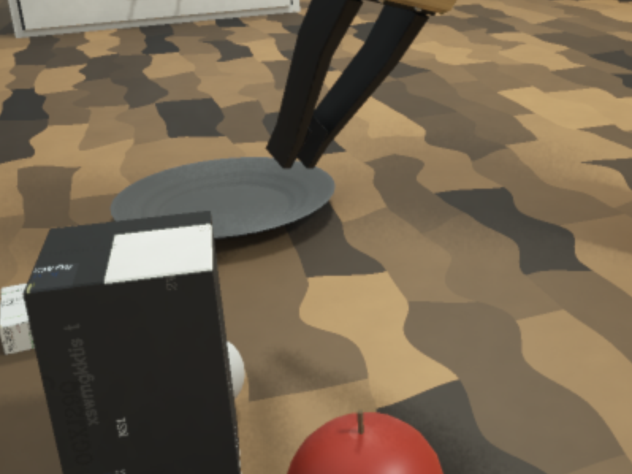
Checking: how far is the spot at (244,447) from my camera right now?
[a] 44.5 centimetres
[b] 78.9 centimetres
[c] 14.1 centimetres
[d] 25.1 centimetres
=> [a] 44.5 centimetres
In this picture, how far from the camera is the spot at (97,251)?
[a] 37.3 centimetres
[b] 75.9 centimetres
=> [a] 37.3 centimetres
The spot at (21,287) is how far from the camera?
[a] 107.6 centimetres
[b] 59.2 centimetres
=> [b] 59.2 centimetres
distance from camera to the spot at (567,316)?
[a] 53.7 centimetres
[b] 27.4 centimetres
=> [a] 53.7 centimetres
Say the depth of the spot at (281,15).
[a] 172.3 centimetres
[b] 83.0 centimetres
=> [a] 172.3 centimetres
